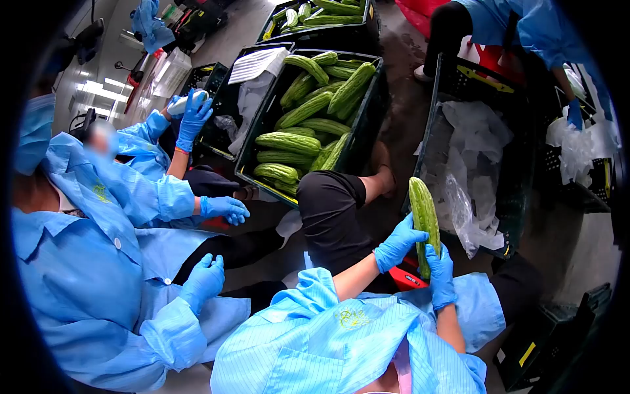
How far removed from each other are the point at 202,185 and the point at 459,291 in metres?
0.847

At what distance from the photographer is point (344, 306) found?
11.46 inches

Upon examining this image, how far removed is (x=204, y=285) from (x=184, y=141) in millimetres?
463

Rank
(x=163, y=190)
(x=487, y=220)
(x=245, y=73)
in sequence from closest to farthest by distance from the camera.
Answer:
1. (x=163, y=190)
2. (x=487, y=220)
3. (x=245, y=73)

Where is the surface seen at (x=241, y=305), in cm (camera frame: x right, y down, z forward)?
(-26.8, 36.3, 58.7)

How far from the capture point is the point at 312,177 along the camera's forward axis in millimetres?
459

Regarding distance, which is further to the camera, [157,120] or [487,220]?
[157,120]

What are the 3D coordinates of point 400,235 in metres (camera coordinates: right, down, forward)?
(0.173, 0.078, 0.407)

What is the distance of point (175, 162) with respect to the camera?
1.755 feet

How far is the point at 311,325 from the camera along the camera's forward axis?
0.232m

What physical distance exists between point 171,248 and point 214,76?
3.543ft

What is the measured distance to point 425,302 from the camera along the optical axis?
0.420 meters

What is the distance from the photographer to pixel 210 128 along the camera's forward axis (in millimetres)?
967

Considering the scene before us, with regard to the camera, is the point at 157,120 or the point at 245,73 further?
the point at 245,73

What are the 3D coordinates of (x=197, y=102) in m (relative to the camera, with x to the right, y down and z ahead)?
(-0.382, -0.302, 0.495)

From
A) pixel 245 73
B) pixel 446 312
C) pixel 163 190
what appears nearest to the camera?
pixel 446 312

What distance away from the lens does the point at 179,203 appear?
0.448m

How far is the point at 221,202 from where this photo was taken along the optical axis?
533 mm

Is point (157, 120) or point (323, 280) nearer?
point (323, 280)

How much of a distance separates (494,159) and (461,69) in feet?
1.294

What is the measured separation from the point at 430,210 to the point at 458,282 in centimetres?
22.6

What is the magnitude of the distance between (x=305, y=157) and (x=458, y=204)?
0.529 meters

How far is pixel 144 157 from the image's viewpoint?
1.866 ft
